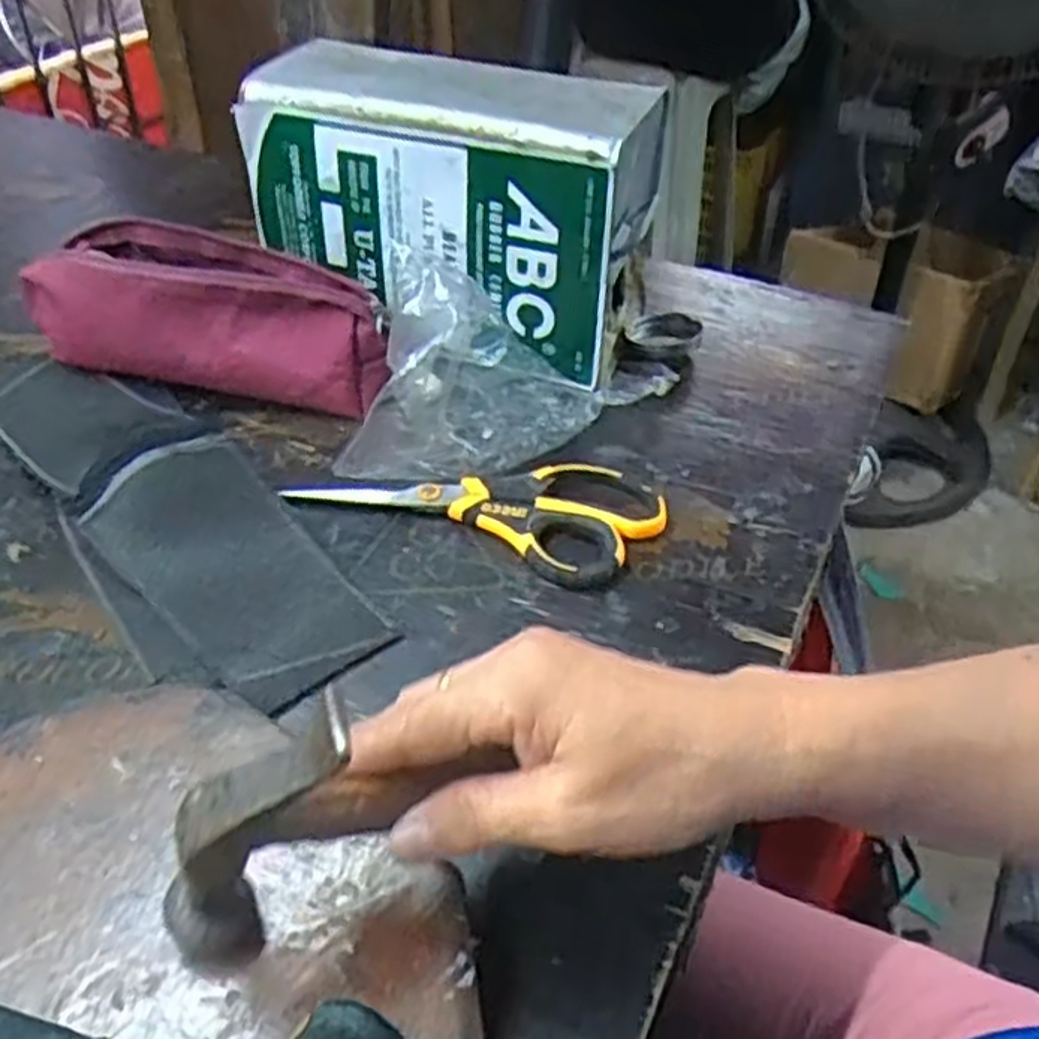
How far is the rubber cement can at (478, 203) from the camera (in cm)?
62.1
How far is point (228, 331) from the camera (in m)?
0.566
